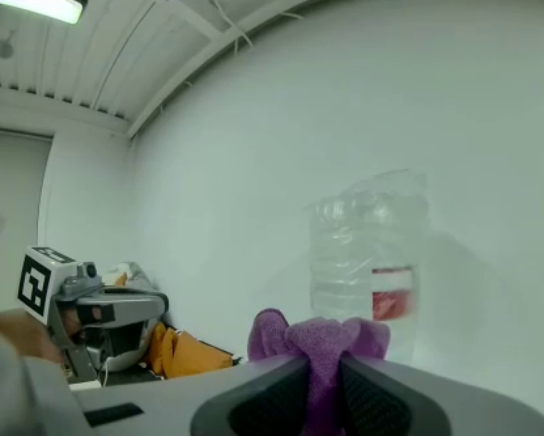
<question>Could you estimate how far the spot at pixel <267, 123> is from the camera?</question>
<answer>42.6 in</answer>
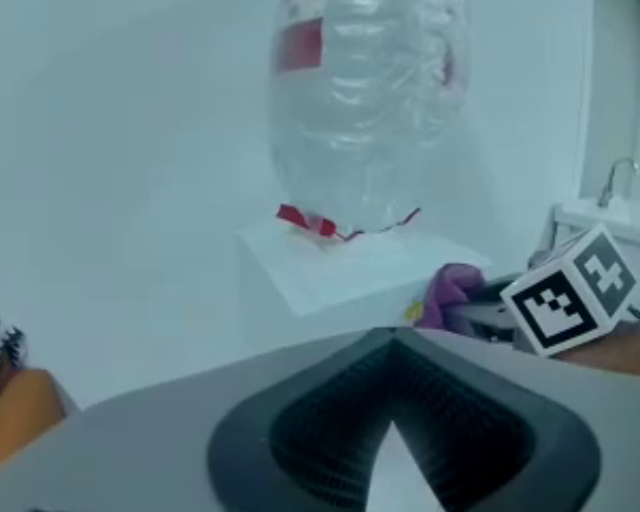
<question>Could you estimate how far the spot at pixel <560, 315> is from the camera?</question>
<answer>8.2 in</answer>
